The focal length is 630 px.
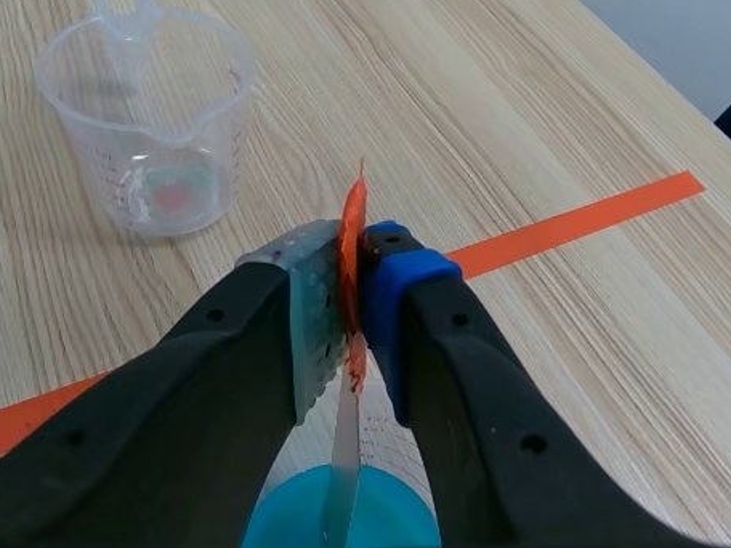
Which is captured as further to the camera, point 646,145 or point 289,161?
point 646,145

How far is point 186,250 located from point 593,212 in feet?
0.810

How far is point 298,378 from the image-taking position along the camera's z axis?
11.1cm

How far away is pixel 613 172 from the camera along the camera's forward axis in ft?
1.359

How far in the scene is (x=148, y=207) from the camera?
312mm

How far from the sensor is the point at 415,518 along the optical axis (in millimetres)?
250

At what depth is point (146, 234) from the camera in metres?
0.336

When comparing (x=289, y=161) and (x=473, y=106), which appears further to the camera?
(x=473, y=106)

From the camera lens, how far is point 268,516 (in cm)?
25.4

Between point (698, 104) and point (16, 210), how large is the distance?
994 millimetres

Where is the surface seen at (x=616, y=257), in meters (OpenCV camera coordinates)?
(0.153, -0.010, 0.372)

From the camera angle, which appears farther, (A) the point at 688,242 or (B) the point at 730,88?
(B) the point at 730,88

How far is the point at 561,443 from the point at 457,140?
36.6cm

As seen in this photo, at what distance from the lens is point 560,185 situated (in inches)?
15.77

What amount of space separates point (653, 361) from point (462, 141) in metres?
0.183

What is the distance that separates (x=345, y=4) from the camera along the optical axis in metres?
0.485

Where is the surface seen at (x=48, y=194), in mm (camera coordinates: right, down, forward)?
(-171, -43, 349)
